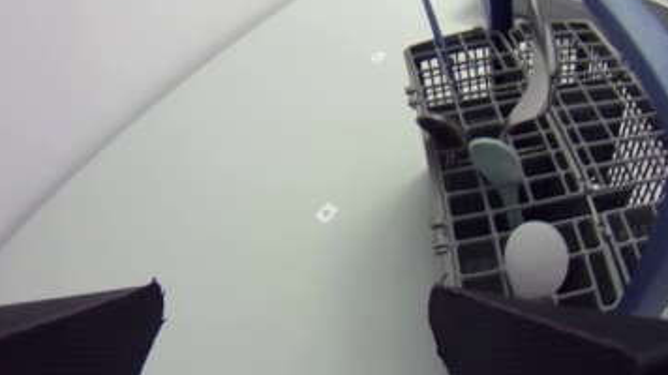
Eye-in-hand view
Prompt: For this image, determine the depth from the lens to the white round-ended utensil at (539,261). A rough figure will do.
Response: 15 centimetres.

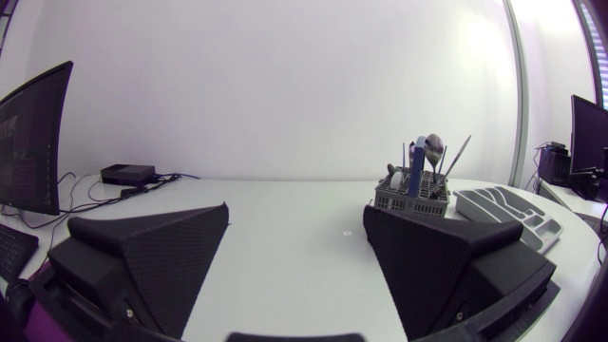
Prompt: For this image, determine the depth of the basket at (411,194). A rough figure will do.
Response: 34 centimetres.

